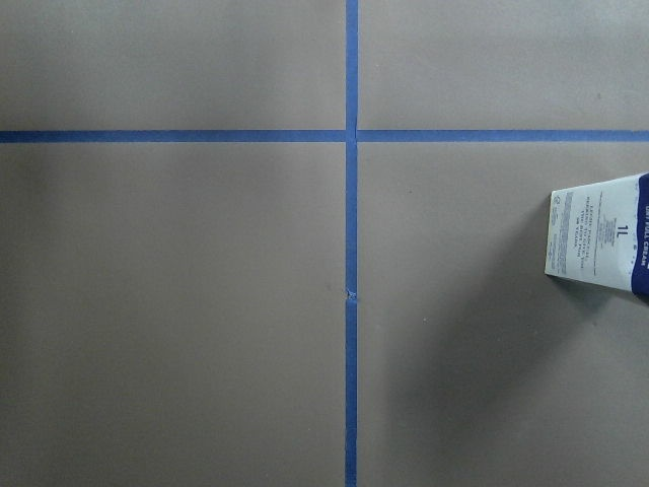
By my estimate, point (371,175) is 0.394 m from the camera.
The camera sees point (77,332) at a depth of 0.402 m.
The camera depth at point (64,317) is 0.401 m.
Looking through the camera, point (596,435) is about 0.404 m away.
Relative to the camera, point (469,418) sits at a depth of 0.404 m.
